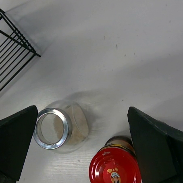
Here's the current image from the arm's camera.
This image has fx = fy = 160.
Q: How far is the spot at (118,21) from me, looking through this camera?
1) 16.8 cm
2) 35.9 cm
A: 2)
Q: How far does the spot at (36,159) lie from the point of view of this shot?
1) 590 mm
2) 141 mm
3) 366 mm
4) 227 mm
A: 3)
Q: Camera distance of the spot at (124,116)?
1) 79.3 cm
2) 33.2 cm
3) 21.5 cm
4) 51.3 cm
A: 2)
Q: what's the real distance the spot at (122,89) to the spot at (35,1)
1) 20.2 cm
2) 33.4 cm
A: 2)
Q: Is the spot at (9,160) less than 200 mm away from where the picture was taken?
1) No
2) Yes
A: 2)
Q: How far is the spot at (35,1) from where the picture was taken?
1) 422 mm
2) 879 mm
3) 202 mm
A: 1)
